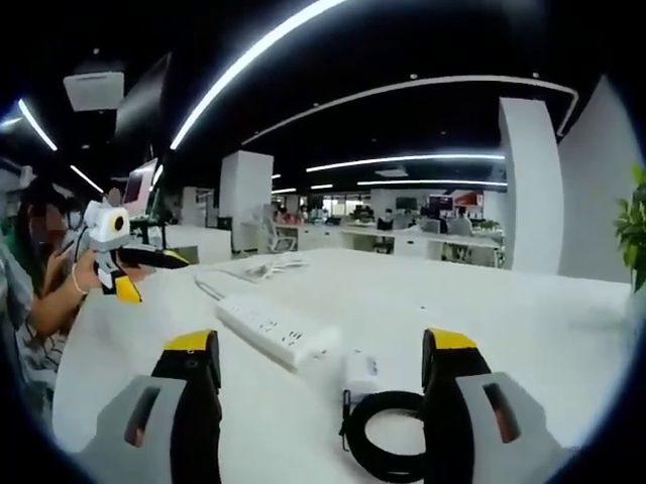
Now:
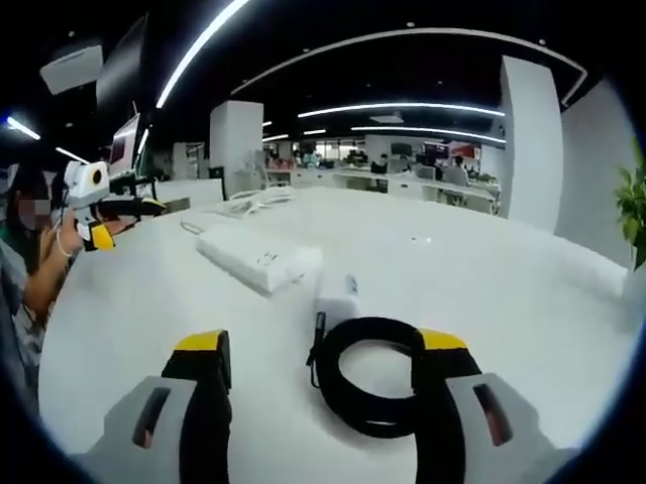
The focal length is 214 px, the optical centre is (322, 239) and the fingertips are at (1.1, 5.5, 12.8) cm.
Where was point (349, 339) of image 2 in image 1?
[372, 410]
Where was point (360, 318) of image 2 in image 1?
[381, 392]
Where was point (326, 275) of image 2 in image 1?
[349, 359]
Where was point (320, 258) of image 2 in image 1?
[339, 335]
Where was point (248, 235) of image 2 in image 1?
[269, 307]
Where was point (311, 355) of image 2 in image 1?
[342, 429]
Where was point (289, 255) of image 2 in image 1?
[312, 335]
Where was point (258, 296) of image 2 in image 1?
[283, 371]
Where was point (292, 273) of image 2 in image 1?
[315, 350]
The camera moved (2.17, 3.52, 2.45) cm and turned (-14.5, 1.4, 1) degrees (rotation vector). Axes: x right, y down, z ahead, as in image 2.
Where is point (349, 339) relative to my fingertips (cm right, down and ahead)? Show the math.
Same point in image 1: (372, 410)
Lens distortion: too large to triangulate
Estimated depth ≈ 13.9 cm
Right of the camera ≈ 2.0 cm
Down from the camera ≈ 7.1 cm
Offset = (right, down, depth) − fingertips = (2.0, 7.1, 13.9) − (1.1, 5.5, 12.8) = (0.9, 1.6, 1.1) cm
Is that point where the fingertips would close? maybe
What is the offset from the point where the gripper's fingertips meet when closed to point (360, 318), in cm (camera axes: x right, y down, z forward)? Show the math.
Same point in image 1: (381, 392)
Lens distortion: too large to triangulate
Estimated depth ≈ 15.5 cm
Right of the camera ≈ 3.0 cm
Down from the camera ≈ 6.1 cm
Offset = (right, down, depth) − fingertips = (3.0, 6.1, 15.5) − (1.1, 5.5, 12.8) = (1.9, 0.6, 2.7) cm
Is that point where the fingertips would close? no
